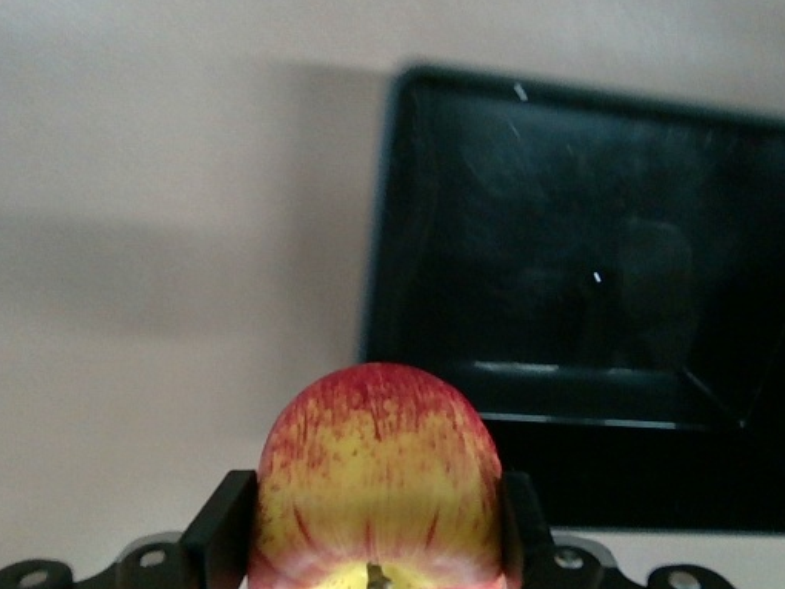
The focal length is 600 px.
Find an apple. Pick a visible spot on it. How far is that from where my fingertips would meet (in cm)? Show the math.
Where the fingertips would meet: at (376, 518), depth ≈ 16.4 cm
Apple: at (376, 548), depth ≈ 12.7 cm
Ahead = object depth − fingertip depth = 12.7 − 16.4 = -3.7 cm
Right of the fingertips ≈ 0.2 cm
Down from the fingertips ≈ -0.7 cm
Straight-line distance = √(ahead² + right² + down²) = √((-3.7)² + 0.2² + (-0.7)²) = 3.8 cm
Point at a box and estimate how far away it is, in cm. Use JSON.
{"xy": [653, 285], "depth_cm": 39.9}
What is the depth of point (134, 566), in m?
0.11
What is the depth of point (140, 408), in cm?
39.7
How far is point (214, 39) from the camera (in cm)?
31.6
